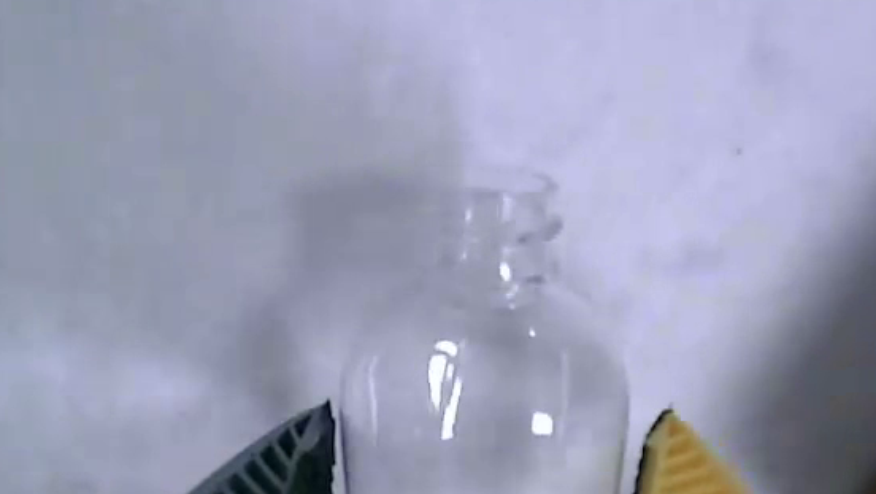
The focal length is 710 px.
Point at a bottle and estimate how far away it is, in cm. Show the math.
Pixel: (486, 397)
Opposite edges: (343, 434), (624, 434)
Apparent size = 624 - 343 = 281 px
Actual size ~ 4.9 cm
Depth = focal length * actual size / apparent size = 710 * 4.9 / 281 = 12.4 cm
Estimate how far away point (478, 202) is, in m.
0.116
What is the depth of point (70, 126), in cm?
11.0
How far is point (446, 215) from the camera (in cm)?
11.7
